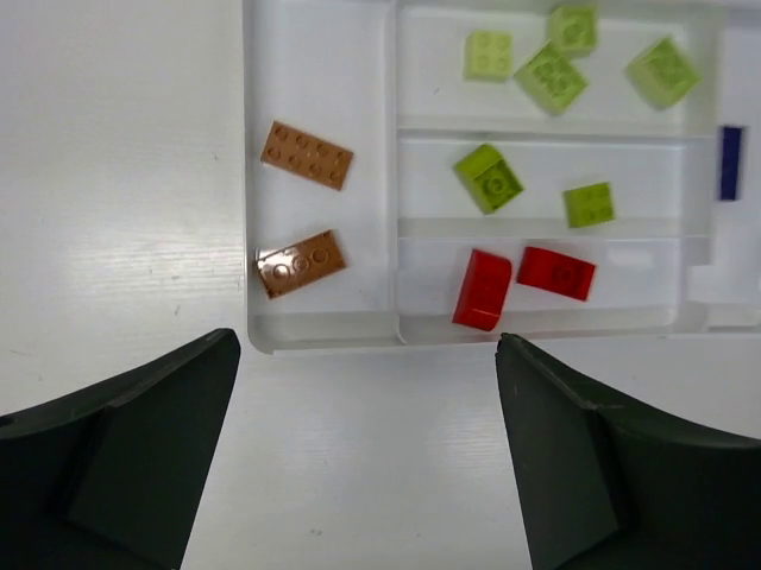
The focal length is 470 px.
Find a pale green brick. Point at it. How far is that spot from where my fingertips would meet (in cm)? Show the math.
Where the fingertips would meet: pixel (361, 341), depth ≈ 14.9 cm
Pale green brick: pixel (548, 77), depth ≈ 36.1 cm
Ahead = object depth - fingertip depth = 36.1 - 14.9 = 21.2 cm
Right of the fingertips ≈ 13.7 cm
Down from the fingertips ≈ -18.1 cm
Straight-line distance = √(ahead² + right² + down²) = √(21.2² + 13.7² + (-18.1)²) = 31.1 cm
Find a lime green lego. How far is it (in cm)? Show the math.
Position in the image: (492, 184)
Opposite edges: (471, 154), (506, 203)
Apparent size = √((506 - 471)² + (203 - 154)²) = 60 px
True size ≈ 4.8 cm
Depth = focal length · true size / apparent size = 470 · 4.8 / 60 = 37.6 cm
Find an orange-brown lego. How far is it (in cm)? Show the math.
Position in the image: (294, 151)
Opposite edges: (266, 140), (346, 171)
Apparent size = √((346 - 266)² + (171 - 140)²) = 86 px
True size ≈ 6.4 cm
Depth = focal length · true size / apparent size = 470 · 6.4 / 86 = 35.0 cm
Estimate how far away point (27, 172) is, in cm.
33.3
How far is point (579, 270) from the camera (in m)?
0.375
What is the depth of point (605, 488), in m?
0.074
